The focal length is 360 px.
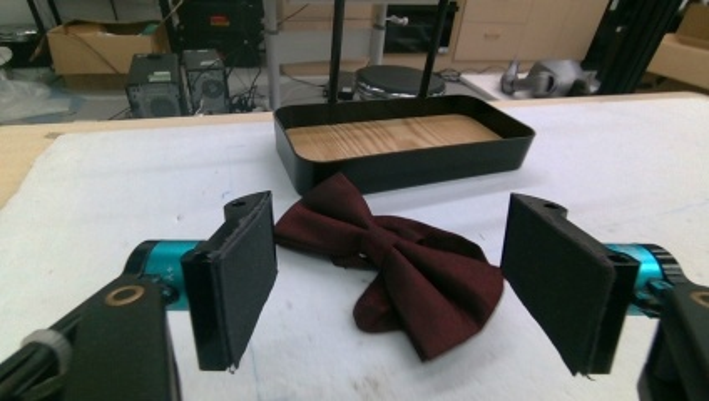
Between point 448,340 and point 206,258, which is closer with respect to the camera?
point 206,258

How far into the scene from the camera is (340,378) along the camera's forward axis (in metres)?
0.148

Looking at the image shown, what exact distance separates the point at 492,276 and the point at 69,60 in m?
2.546

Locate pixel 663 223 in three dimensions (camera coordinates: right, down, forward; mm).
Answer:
(219, 16, 256)

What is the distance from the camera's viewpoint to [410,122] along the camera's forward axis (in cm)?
34.5

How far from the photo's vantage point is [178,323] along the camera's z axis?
0.163 m

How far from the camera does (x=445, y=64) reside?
9.358 ft

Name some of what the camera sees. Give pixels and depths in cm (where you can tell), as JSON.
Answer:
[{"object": "bow tie", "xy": [397, 258]}, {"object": "tray", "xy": [402, 162], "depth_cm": 25.3}]

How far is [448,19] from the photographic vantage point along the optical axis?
2.682 m

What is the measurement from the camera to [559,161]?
1.060 feet

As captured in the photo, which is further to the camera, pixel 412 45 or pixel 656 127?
pixel 412 45

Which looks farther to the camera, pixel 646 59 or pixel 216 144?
pixel 646 59

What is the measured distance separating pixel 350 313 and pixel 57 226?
0.177 meters

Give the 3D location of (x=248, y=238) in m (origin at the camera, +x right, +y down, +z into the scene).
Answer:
(-0.024, 0.008, 0.081)

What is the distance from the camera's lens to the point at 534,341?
0.554 ft

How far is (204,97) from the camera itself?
4.930 ft

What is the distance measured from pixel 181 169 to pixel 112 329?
0.235 m

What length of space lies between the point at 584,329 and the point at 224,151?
0.275m
